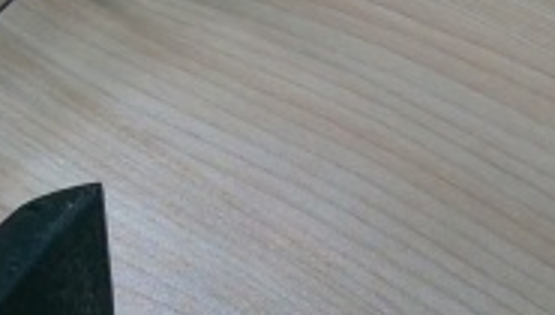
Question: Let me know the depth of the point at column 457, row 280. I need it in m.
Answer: Maybe 0.138 meters.

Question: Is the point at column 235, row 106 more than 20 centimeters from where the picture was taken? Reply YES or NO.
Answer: NO

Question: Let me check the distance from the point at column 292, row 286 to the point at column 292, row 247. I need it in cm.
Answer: Estimated: 0.9 centimeters.

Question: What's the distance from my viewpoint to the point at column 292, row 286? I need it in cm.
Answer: Looks like 13.7 centimeters.

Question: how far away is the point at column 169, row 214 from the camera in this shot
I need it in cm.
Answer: The point at column 169, row 214 sits about 14.7 centimeters away.

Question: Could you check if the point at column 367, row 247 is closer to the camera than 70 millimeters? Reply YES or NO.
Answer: NO

